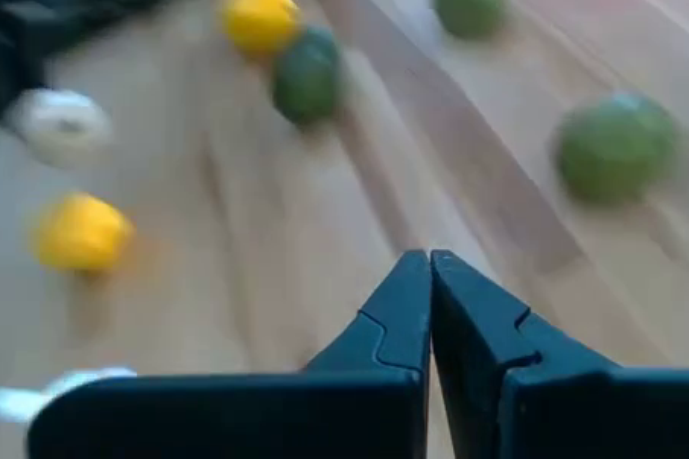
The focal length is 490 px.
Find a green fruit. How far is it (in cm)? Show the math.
Pixel: (618, 134)
Endpoints: (560, 173), (675, 125)
Size in pixels = √((675 - 560)² + (173 - 125)²) = 125 px
Actual size ≈ 5.9 cm
Depth = focal length · actual size / size in pixels = 490 · 5.9 / 125 = 23.1 cm
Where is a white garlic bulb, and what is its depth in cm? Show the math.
Pixel: (64, 126)
Endpoints: (63, 91), (63, 166)
Size in pixels = 166 - 91 = 75 px
Actual size ≈ 4.5 cm
Depth = focal length · actual size / size in pixels = 490 · 4.5 / 75 = 29.4 cm
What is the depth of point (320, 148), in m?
0.338
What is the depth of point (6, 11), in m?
0.276
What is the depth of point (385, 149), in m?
0.320
